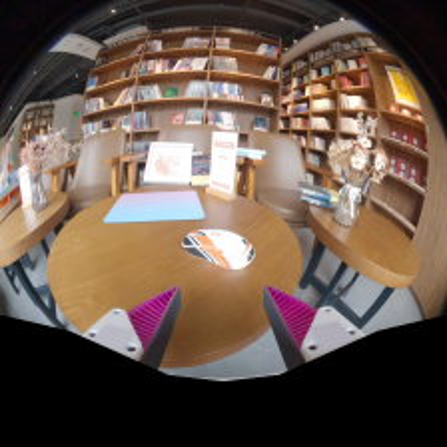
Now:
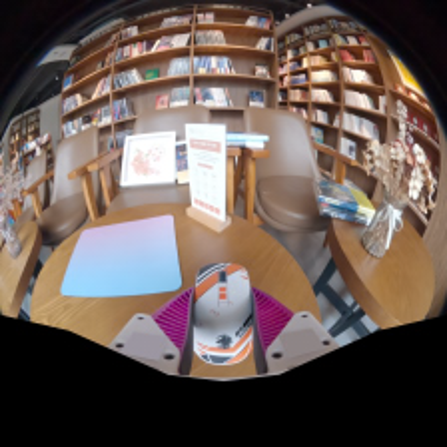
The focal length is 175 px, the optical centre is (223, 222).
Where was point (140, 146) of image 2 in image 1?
[162, 152]
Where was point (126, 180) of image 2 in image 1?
[149, 177]
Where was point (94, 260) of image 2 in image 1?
[136, 207]
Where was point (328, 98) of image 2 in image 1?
[325, 126]
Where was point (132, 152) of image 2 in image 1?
[155, 156]
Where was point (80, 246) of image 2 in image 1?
[121, 201]
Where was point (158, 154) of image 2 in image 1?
[177, 160]
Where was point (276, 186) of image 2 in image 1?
[270, 193]
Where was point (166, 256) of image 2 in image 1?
[193, 206]
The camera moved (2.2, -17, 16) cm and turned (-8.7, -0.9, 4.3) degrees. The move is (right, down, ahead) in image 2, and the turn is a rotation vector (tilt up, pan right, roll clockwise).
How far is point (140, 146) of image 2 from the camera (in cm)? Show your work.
Match in image 1: (162, 152)
Lens distortion: too large to triangulate
Estimated depth ≈ 78.4 cm
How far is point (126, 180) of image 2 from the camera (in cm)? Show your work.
Match in image 1: (149, 177)
Lens distortion: too large to triangulate
Estimated depth ≈ 76.7 cm
